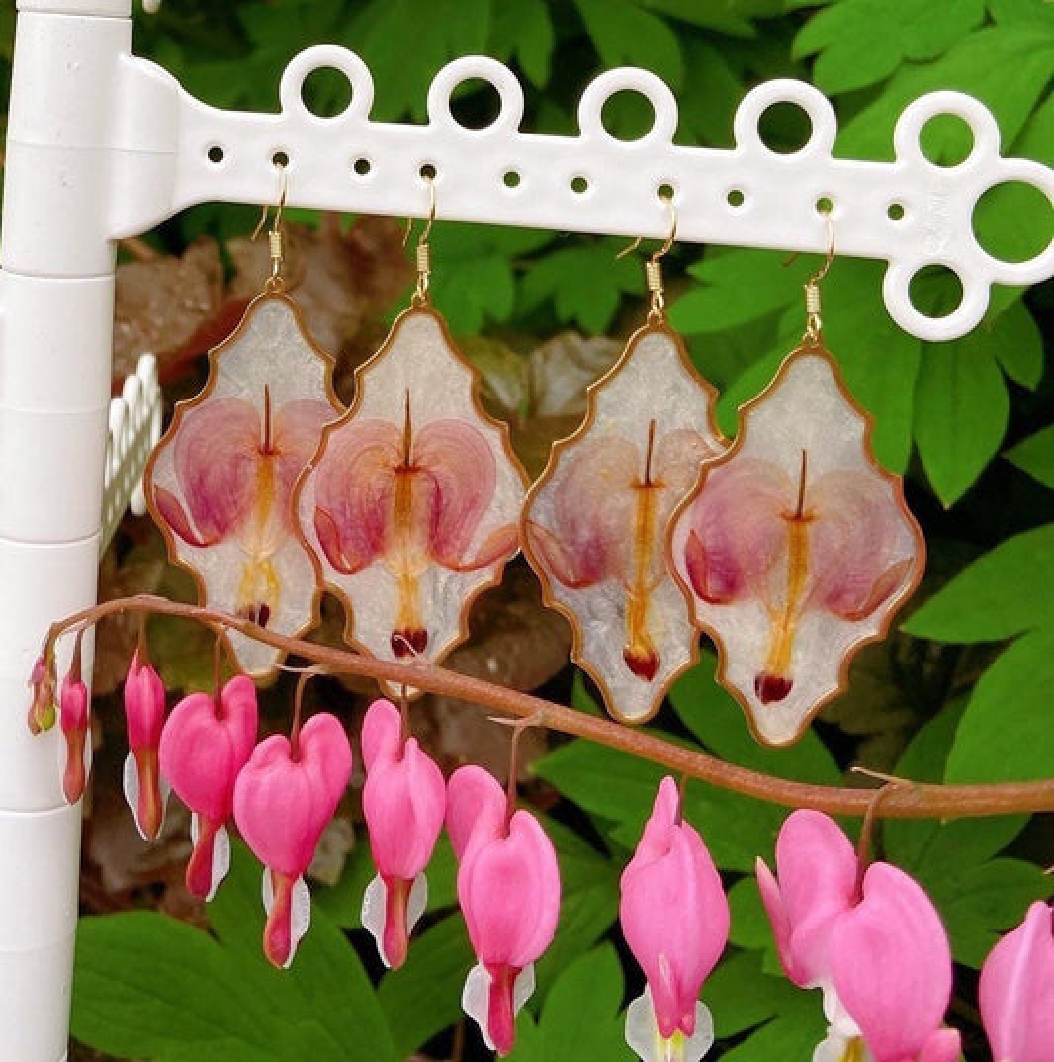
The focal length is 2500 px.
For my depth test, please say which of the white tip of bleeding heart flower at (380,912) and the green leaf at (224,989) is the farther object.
green leaf

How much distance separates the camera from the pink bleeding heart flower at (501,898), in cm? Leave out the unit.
27

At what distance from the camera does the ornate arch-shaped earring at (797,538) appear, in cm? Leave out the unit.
29

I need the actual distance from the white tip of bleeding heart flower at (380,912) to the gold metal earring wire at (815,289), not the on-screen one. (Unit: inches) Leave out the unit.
3

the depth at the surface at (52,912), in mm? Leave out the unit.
323

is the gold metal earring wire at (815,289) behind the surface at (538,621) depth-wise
Nope

